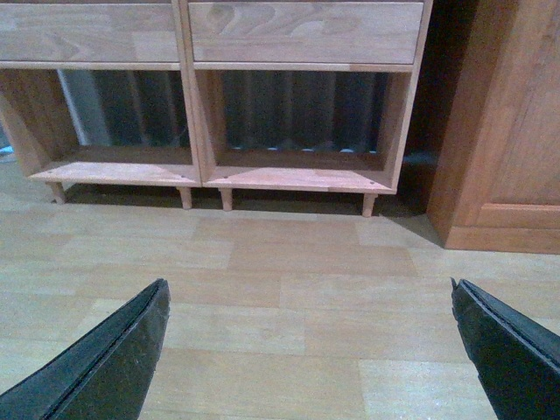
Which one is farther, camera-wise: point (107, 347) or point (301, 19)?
In terms of distance to the camera, between point (107, 347) and point (301, 19) the larger belongs to point (301, 19).
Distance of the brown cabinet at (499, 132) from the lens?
The brown cabinet at (499, 132) is at a depth of 82.4cm.
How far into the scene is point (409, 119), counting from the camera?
The range from the camera to point (409, 119) is 96.9cm.
